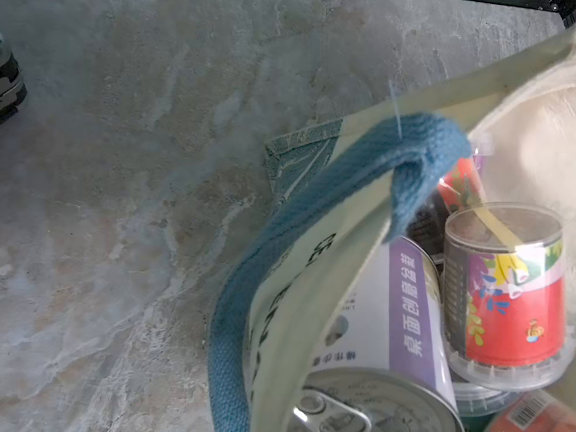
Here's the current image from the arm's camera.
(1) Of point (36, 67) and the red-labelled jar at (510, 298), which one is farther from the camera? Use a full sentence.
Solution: Of the red-labelled jar at (510, 298) and point (36, 67), the one sitting further away is point (36, 67).
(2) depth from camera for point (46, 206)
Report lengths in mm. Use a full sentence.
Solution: Relative to the camera, point (46, 206) sits at a depth of 279 millimeters.
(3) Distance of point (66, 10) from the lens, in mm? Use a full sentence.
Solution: The camera depth at point (66, 10) is 323 millimeters.
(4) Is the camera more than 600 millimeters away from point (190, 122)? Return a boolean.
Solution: false
